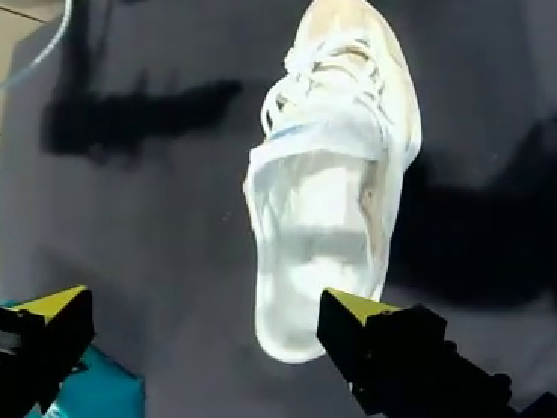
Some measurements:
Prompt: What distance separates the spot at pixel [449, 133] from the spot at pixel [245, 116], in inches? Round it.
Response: The Euclidean distance from the spot at pixel [449, 133] to the spot at pixel [245, 116] measures 8 in.

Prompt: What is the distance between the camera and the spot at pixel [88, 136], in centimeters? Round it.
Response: In camera coordinates, the spot at pixel [88, 136] has a depth of 42 cm.

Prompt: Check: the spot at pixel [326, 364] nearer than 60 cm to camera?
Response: yes

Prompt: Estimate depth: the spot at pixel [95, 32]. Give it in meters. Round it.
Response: In this image, the depth of the spot at pixel [95, 32] is roughly 0.42 m.

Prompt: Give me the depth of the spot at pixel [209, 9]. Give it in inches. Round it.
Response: Looking through the camera, the spot at pixel [209, 9] is about 13 in away.

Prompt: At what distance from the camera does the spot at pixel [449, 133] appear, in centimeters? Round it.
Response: The camera sees the spot at pixel [449, 133] at a depth of 24 cm.

